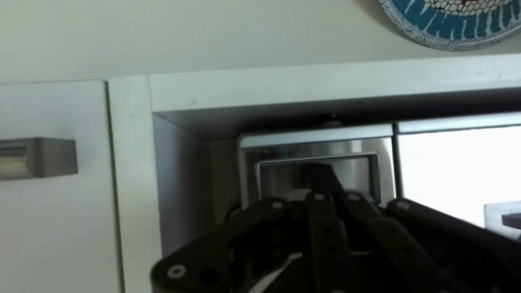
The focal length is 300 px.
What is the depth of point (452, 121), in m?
0.169
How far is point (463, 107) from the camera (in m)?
0.215
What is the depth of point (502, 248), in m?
0.096
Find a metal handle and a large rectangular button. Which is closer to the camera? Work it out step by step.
Metal handle: at (38, 158), depth ≈ 11.5 cm
Large rectangular button: at (358, 172), depth ≈ 16.6 cm
Comparison: 11.5 < 16.6
Closer: metal handle
